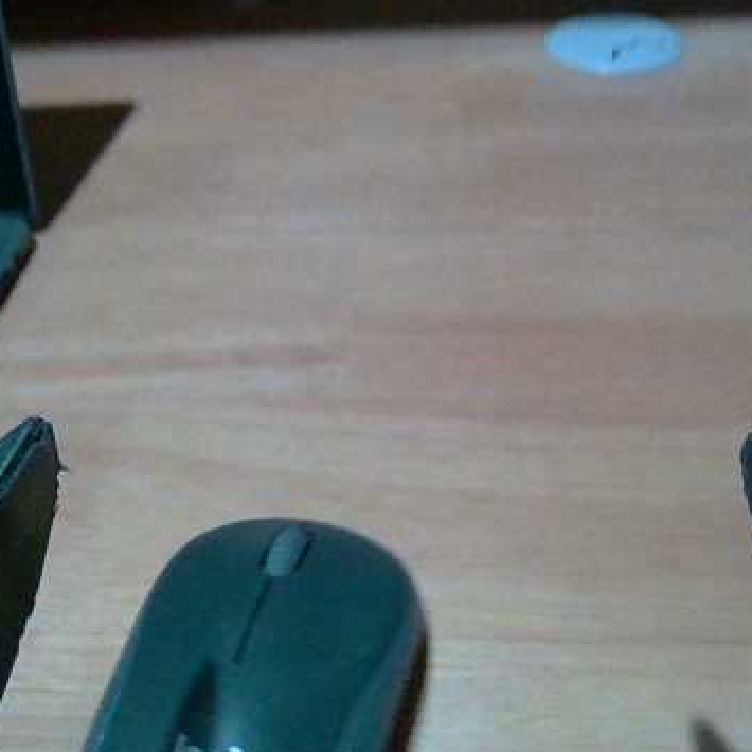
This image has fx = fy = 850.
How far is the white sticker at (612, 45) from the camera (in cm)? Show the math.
Actual span ≈ 6.9 cm
Endpoints: (545, 45), (681, 45)
Apparent span = 681 − 545 = 136 px
Depth = focal length × actual span / apparent span = 850 × 6.9 / 136 = 43.1 cm
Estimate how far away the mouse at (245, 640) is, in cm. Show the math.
Actual span ≈ 5.8 cm
Endpoints: (128, 640), (424, 640)
Apparent span = 424 − 128 = 296 px
Depth = focal length × actual span / apparent span = 850 × 5.8 / 296 = 16.7 cm
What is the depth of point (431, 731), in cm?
17.2
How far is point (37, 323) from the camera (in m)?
0.29
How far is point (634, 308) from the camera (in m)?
0.28
